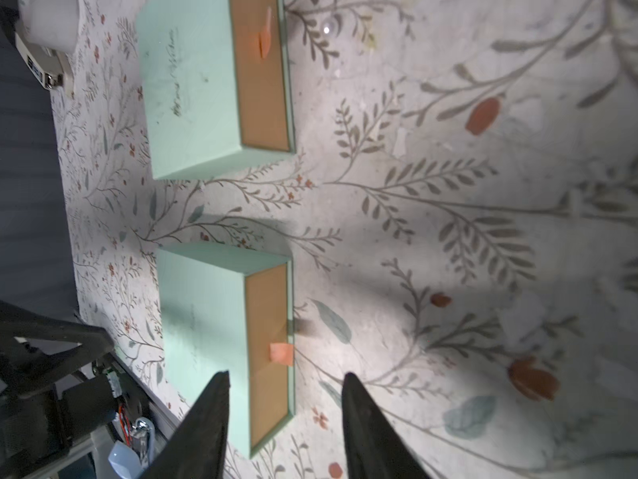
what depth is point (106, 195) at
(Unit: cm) 31.4 cm
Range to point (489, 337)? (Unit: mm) 101 mm
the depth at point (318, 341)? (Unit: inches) 5.7 in
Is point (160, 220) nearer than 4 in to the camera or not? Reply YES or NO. NO
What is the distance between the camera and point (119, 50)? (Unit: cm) 24.3 cm
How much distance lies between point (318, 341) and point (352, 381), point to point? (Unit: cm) 5.6 cm
